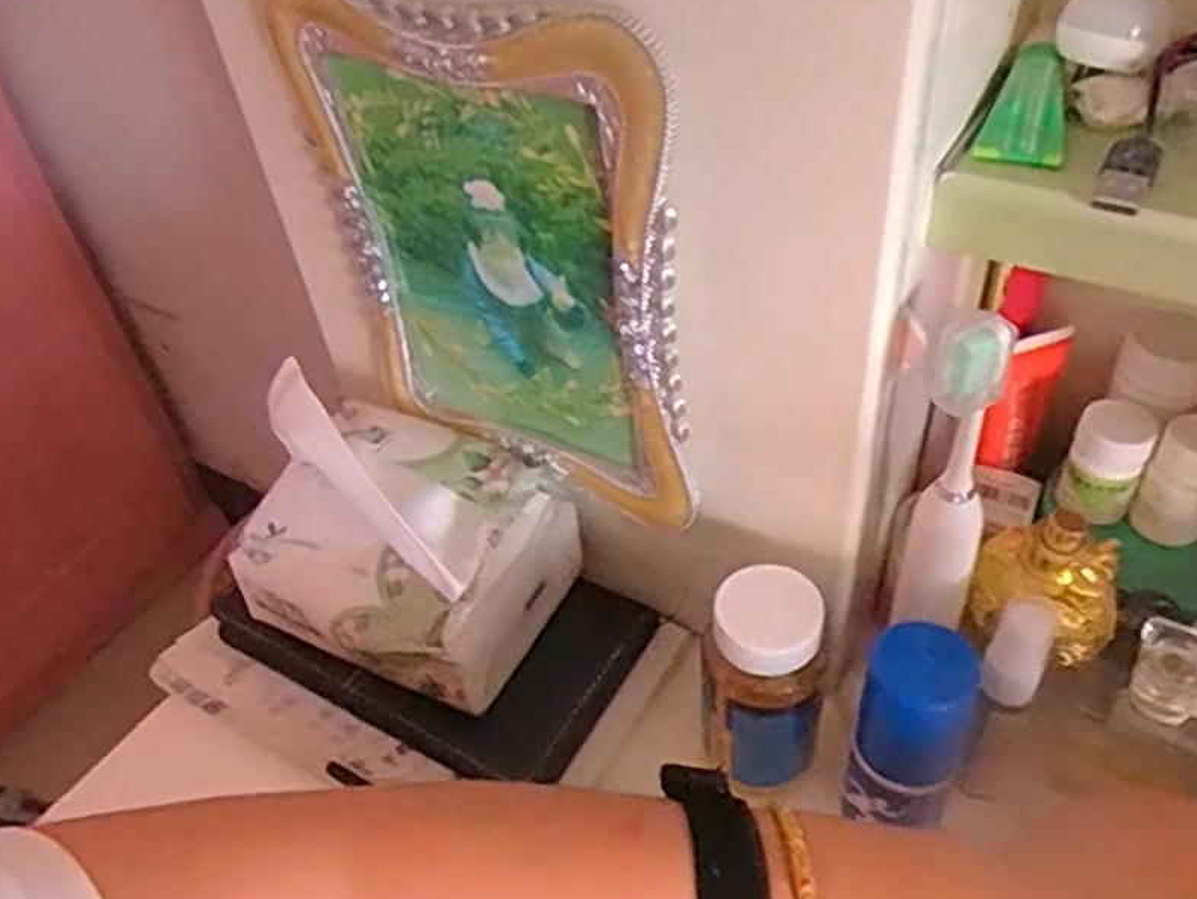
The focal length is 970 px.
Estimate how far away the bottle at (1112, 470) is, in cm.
39.3
